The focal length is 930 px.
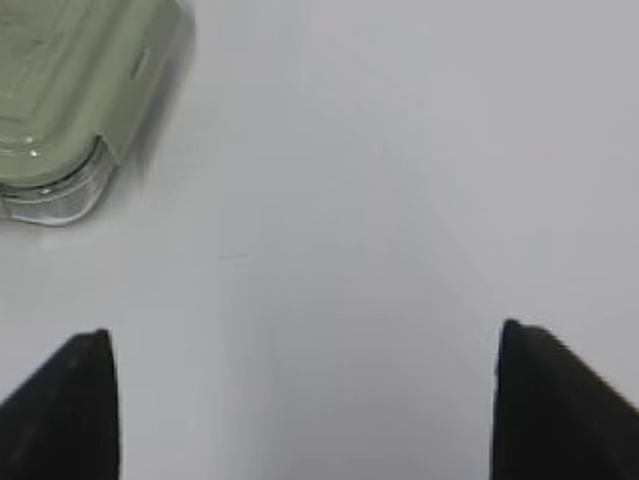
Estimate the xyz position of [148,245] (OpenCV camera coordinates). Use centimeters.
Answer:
(-7.3, 0.2, 39.6)

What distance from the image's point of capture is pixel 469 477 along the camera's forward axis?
0.340m

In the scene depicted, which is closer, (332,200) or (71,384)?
(71,384)

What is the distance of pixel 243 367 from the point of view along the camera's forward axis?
1.198ft

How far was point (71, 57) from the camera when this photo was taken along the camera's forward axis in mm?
374

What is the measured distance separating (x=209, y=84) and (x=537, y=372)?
359 millimetres

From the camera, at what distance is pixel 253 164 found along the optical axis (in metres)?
0.417

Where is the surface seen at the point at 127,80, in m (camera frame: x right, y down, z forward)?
(-0.079, -0.065, 0.379)

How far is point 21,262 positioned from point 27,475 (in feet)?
1.059

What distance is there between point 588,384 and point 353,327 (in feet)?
0.892

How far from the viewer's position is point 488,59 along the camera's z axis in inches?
17.58

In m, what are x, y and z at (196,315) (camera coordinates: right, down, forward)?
(-0.050, 0.031, 0.378)

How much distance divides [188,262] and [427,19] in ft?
0.580

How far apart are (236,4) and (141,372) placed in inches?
8.03

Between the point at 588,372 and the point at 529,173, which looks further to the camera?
the point at 529,173

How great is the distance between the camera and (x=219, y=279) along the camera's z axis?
1.268 feet

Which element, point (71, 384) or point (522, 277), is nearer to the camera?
point (71, 384)

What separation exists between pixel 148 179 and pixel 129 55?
0.059 meters

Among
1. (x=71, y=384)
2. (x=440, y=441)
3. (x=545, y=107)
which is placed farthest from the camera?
(x=545, y=107)

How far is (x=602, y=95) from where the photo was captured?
432mm

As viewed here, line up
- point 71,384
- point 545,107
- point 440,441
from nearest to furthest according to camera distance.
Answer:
1. point 71,384
2. point 440,441
3. point 545,107

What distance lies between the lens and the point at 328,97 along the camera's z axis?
1.432ft

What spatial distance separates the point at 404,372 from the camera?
36.2 centimetres
